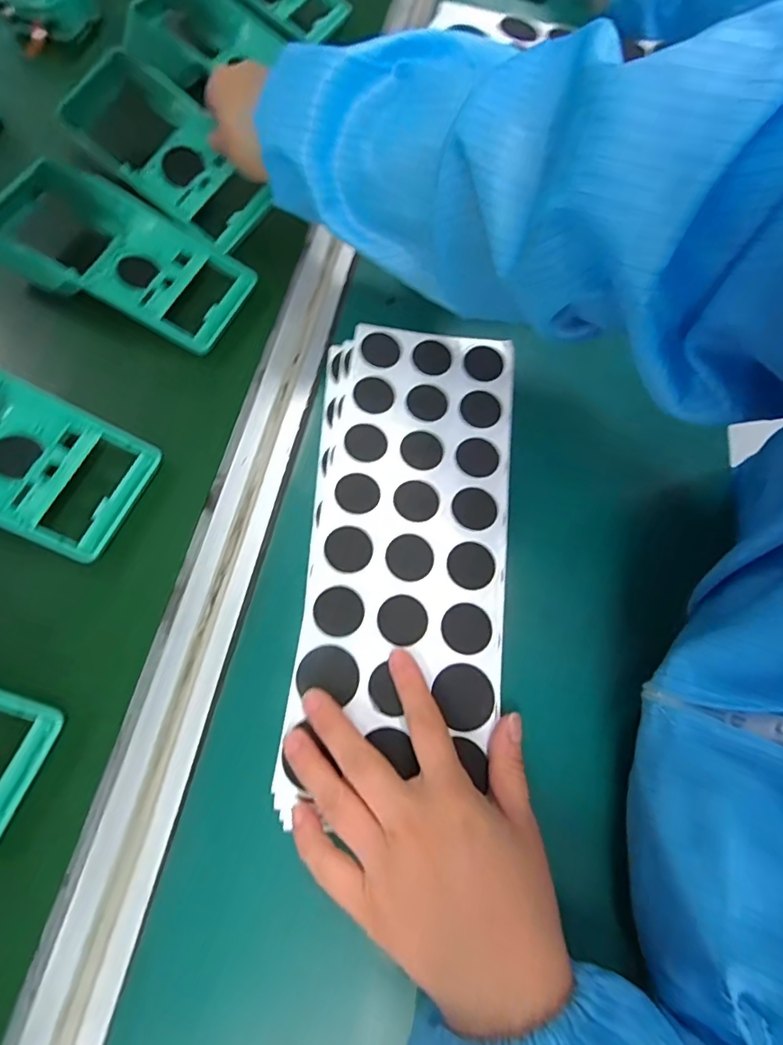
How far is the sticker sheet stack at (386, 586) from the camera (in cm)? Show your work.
Endpoints: (456, 337), (402, 778)
True size ≈ 28.0 cm
Size in the image = sqrt((456 - 402)^2 + (778 - 337)^2) = 444 px
Focal length ≈ 500 px
Depth = focal length * true size / size in the image = 500 * 28.0 / 444 = 31.5 cm
